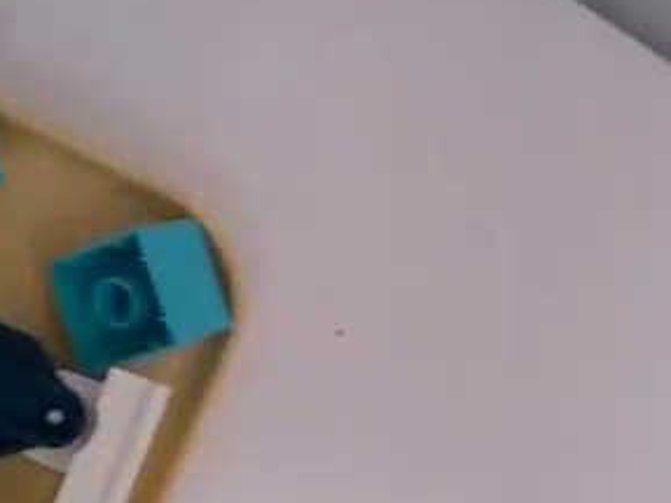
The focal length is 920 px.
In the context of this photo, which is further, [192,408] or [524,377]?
[524,377]

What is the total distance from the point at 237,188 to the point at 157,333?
5.4 centimetres

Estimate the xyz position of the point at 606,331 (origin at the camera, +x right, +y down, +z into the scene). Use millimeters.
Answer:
(92, 27, 310)

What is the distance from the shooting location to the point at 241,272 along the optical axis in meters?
0.271

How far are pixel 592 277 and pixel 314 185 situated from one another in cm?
10.3

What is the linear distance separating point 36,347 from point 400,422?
11.5cm

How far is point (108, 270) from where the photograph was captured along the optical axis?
0.243 metres

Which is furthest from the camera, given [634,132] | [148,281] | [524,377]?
[634,132]

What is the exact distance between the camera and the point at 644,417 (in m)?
0.311

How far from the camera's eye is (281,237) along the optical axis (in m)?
0.276

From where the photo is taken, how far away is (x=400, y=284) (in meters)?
0.287

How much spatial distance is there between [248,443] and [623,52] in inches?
7.52

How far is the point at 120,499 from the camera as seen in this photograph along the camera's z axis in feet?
0.685

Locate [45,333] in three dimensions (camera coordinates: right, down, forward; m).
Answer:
(-0.080, 0.023, 0.251)

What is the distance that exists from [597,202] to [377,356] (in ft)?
0.321

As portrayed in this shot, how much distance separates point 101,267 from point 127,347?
2.2 cm

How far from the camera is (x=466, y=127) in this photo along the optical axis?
11.91 inches

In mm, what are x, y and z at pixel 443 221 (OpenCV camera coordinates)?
(34, -9, 295)

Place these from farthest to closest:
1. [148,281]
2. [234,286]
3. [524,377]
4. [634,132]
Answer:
[634,132] → [524,377] → [234,286] → [148,281]

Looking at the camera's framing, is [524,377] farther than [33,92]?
Yes

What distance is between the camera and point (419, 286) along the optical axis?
28.9 cm

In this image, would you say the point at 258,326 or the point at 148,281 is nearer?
the point at 148,281

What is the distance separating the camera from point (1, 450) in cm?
21.7
